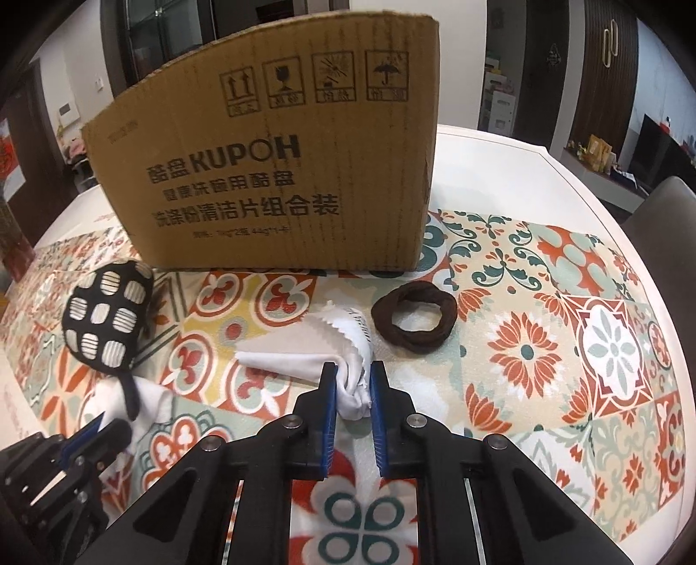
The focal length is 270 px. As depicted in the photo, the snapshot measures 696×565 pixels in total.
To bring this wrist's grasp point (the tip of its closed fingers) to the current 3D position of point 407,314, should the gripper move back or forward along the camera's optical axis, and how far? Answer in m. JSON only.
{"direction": "forward", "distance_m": 0.029}

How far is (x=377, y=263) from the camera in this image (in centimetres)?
16.6

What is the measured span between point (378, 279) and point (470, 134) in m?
0.397

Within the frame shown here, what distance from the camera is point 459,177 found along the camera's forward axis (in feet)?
0.881

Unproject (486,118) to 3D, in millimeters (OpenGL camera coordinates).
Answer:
(1654, 2229, -2444)

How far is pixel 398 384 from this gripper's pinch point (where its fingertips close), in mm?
24

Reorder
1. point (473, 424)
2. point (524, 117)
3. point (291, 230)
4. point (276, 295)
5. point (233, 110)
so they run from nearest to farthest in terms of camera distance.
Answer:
point (233, 110), point (473, 424), point (291, 230), point (276, 295), point (524, 117)

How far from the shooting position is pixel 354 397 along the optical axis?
0.112 metres

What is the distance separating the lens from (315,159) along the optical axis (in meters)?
0.113

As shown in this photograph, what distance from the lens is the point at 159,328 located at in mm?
161

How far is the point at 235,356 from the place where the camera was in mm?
137

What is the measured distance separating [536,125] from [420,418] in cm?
317.4

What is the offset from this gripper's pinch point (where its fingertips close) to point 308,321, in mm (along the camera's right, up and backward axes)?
(-26, 24, -20)

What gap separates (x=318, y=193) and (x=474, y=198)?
185mm

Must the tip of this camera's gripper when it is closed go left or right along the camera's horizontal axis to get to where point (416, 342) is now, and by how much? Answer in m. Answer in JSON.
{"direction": "right", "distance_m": 0.032}

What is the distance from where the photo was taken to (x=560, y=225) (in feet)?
0.701

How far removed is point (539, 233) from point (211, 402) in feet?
0.965

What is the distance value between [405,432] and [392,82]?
12.7cm

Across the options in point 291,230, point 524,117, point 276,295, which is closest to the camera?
point 291,230

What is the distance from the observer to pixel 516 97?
6.647 ft

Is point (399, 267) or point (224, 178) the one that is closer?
point (224, 178)

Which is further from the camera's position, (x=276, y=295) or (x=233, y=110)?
(x=276, y=295)

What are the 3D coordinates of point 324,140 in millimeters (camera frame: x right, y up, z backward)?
(-12, 71, -105)

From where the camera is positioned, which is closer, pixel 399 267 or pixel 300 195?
pixel 300 195

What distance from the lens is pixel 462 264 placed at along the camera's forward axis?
182 millimetres

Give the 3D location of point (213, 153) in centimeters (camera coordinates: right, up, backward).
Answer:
(-7.1, 7.5, -11.0)

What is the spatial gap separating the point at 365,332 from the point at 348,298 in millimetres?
33
